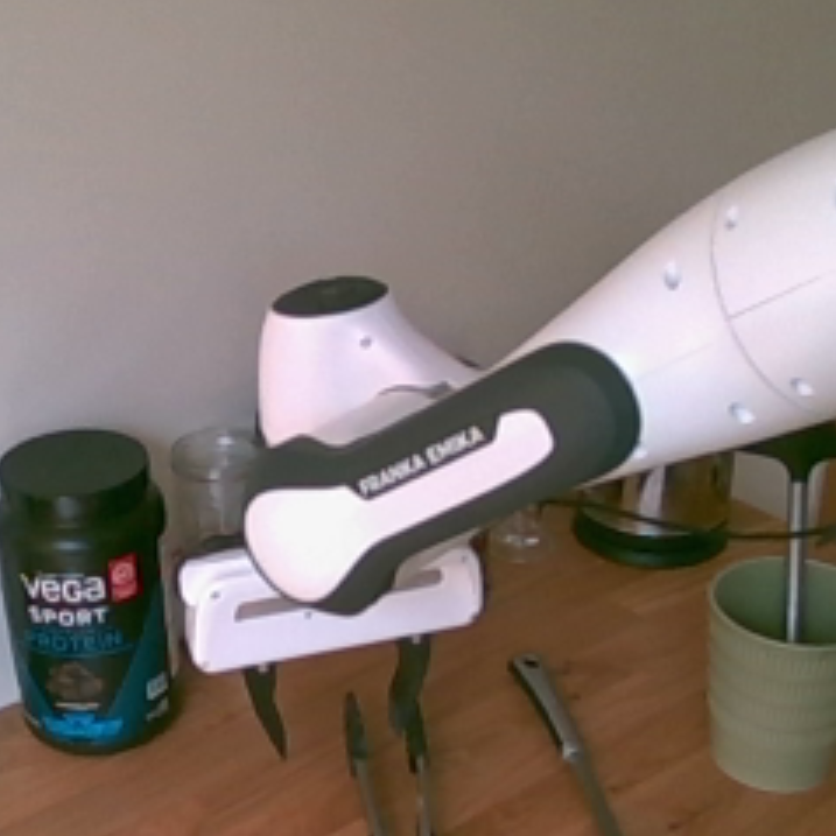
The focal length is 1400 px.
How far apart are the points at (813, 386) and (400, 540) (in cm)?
21.1
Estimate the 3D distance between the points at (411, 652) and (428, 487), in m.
0.33
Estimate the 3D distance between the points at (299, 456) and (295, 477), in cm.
1.2
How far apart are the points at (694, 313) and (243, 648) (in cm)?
43.4
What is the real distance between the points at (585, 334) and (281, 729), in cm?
45.9
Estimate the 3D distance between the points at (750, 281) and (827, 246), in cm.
3.4
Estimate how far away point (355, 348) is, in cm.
78.4
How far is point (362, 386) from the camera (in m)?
0.80
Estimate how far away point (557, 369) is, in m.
0.59
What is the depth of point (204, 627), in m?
0.90
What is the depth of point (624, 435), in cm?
59.4
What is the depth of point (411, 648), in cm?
96.6
